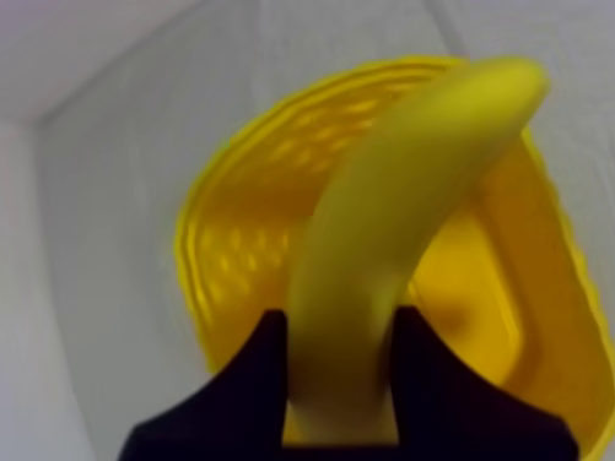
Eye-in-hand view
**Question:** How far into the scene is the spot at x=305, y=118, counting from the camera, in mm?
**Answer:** Close to 240mm.

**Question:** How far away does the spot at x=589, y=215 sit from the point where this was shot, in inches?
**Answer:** Maybe 10.7in.

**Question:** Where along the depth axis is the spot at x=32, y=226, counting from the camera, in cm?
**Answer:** 50.0cm.

